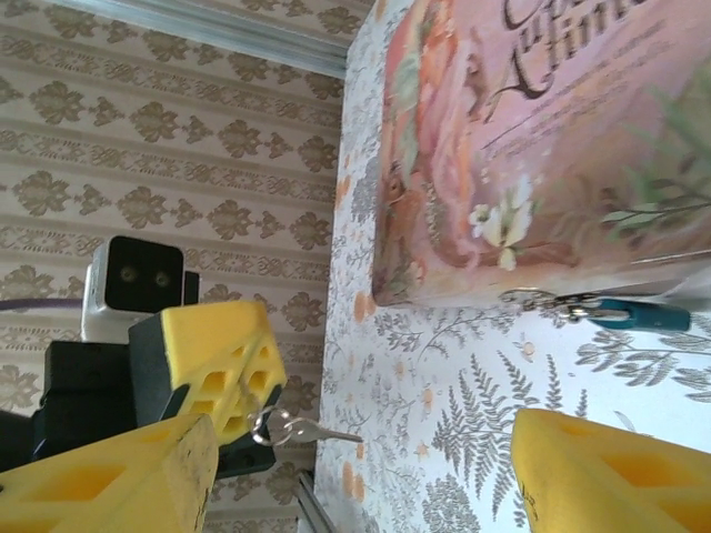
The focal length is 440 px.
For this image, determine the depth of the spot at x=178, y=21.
70.3cm.
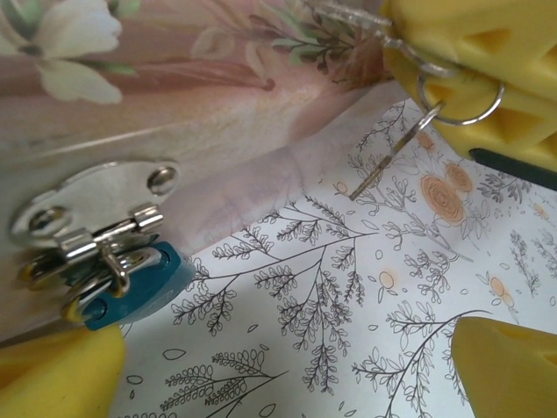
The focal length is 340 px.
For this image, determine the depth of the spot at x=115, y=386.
9.2cm.
